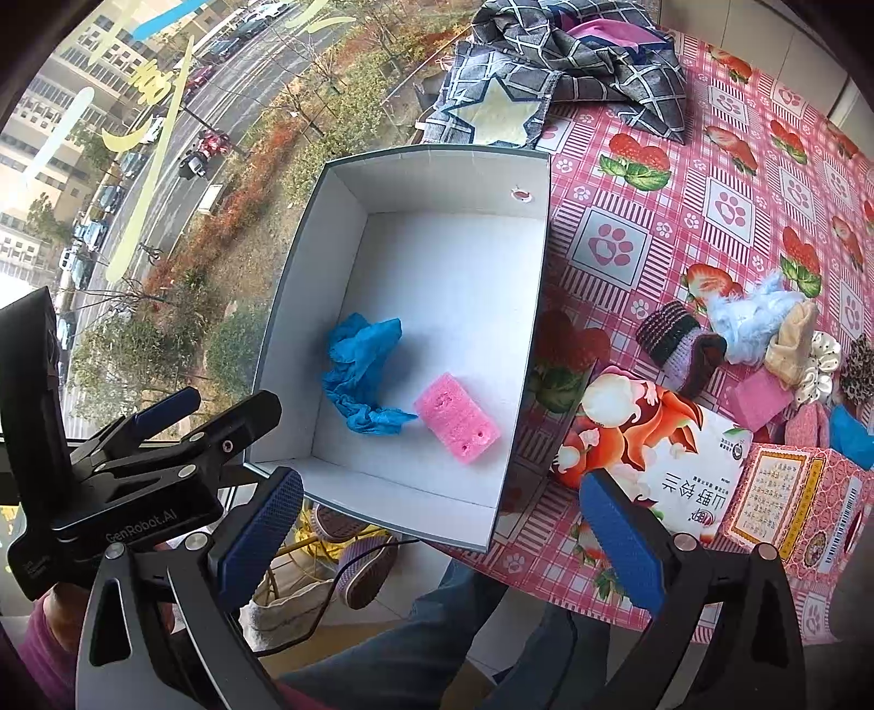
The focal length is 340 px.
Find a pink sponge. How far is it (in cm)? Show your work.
Location: (444, 405)
Edge pixels: (428, 387), (483, 451)
Size in pixels = √((483 - 428)² + (451 - 387)²) = 84 px
Actual size ≈ 7.1 cm
Depth = focal length · actual size / size in pixels = 340 · 7.1 / 84 = 28.7 cm
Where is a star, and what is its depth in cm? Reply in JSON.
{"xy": [498, 117], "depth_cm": 30.6}
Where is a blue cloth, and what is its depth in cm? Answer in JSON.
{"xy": [359, 346], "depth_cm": 27.5}
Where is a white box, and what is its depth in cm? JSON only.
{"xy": [432, 237], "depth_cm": 32.2}
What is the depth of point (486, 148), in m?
0.22
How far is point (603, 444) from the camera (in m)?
0.20
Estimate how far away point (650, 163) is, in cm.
26.7
